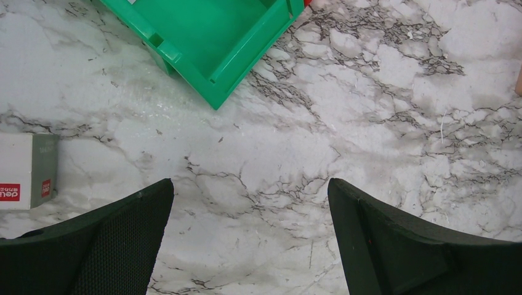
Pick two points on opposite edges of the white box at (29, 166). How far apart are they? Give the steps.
True size ≈ 5.3 cm
Edges: (29, 133), (29, 208)
Size in pixels = 208 − 133 = 75 px
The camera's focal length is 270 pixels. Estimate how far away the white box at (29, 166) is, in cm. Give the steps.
Distance from the camera = focal length × true size ÷ size in pixels = 270 × 5.3 ÷ 75 = 19.1 cm
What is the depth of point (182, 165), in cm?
24.6
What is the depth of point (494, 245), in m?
0.04
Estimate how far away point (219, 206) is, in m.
0.26
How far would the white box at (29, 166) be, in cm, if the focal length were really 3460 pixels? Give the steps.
Distance from the camera = focal length × true size ÷ size in pixels = 3460 × 5.3 ÷ 75 = 244.5 cm
